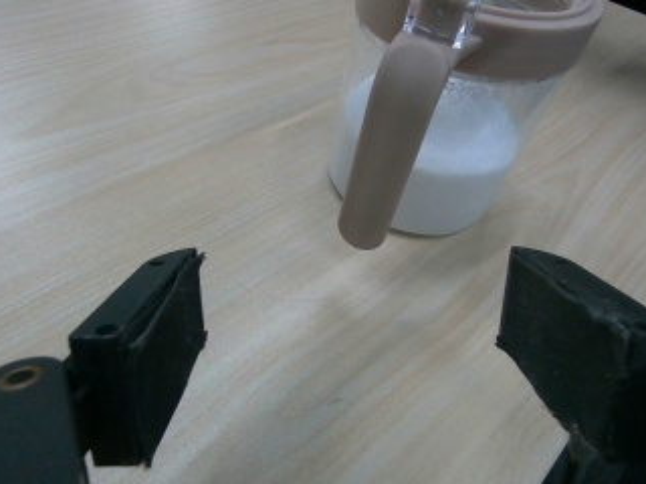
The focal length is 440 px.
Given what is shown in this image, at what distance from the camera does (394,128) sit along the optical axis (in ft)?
0.41

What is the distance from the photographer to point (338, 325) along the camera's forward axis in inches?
6.28

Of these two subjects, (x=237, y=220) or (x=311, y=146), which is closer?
(x=237, y=220)

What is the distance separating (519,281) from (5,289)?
6.47 inches

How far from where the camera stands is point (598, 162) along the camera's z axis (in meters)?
0.25

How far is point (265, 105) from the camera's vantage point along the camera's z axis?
0.802 ft

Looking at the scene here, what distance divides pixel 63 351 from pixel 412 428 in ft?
0.38

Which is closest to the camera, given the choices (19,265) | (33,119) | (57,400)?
(57,400)

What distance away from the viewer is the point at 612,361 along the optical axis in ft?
0.22

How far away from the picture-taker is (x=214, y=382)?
0.459ft

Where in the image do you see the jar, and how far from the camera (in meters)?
[437,152], 0.160 meters

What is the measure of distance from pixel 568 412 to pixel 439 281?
0.339 ft

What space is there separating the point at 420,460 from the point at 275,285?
0.08 meters

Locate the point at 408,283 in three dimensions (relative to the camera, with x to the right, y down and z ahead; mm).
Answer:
(34, 17, 177)

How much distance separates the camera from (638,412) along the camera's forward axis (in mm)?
66

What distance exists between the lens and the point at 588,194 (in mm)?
230

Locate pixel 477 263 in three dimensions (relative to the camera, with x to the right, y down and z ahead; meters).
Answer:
(0.066, 0.009, 0.188)

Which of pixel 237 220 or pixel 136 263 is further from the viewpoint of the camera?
pixel 237 220
